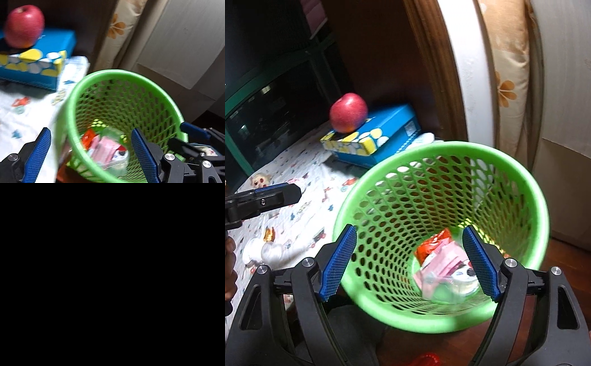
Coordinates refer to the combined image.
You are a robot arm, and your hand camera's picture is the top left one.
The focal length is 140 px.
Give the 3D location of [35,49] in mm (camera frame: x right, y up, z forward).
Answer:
(-148, 84, 239)

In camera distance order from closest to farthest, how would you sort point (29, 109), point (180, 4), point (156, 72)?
point (29, 109) < point (180, 4) < point (156, 72)

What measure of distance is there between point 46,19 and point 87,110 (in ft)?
0.893

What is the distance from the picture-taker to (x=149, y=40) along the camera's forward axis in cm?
58.0

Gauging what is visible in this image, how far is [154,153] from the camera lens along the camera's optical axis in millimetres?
85

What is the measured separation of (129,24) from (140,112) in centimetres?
43.3

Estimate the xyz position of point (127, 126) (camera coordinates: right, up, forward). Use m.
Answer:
(0.051, -0.113, 0.448)

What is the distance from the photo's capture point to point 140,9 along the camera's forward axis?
56.2 centimetres

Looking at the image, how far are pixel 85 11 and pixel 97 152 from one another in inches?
15.08

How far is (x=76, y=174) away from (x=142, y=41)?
64.0cm

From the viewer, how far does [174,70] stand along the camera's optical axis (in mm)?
661

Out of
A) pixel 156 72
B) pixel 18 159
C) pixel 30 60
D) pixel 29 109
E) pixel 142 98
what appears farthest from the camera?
pixel 156 72

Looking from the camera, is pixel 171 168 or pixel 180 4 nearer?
pixel 171 168

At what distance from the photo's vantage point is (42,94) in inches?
10.86

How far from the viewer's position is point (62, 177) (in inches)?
15.77

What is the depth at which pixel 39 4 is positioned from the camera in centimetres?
28.3

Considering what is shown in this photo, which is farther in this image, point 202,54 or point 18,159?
point 202,54

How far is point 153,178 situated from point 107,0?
1.126ft

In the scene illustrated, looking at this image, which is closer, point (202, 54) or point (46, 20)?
point (46, 20)

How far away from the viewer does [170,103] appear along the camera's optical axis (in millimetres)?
339

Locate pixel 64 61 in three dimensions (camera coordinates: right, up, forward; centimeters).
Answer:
(-9.4, 5.9, 26.3)

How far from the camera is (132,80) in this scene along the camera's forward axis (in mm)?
359

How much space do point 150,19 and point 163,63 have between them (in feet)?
0.712
